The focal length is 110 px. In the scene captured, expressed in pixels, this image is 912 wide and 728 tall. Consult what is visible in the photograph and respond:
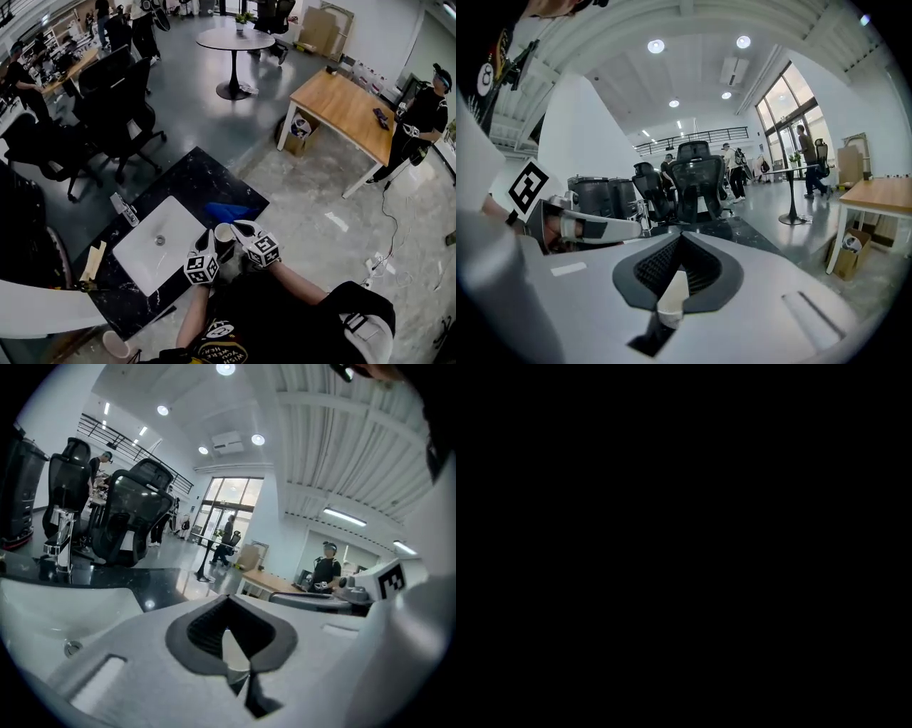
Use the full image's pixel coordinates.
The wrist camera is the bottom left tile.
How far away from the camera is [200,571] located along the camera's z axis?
1859mm

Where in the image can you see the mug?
[234,652]

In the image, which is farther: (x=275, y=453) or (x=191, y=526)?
(x=191, y=526)

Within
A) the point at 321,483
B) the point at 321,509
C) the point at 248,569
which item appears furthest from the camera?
the point at 248,569

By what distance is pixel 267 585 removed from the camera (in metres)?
1.238

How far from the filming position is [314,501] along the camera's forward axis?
91.81 inches

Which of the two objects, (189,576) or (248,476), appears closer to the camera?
(189,576)

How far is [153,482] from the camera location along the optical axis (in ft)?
1.895

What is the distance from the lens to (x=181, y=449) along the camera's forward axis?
4.037m

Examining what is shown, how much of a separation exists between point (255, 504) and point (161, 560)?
3948 mm

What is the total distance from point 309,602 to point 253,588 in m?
2.438

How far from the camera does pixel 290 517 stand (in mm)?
3716

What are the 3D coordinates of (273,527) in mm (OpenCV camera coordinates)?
(1759, -636, 3909)

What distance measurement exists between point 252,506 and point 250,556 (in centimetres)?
222.7

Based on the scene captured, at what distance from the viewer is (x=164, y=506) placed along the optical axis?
2.487 feet

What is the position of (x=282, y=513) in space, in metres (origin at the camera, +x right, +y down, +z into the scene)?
(1.880, -1.066, 3.406)

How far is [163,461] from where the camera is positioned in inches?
148.15

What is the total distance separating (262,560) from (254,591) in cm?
180.4
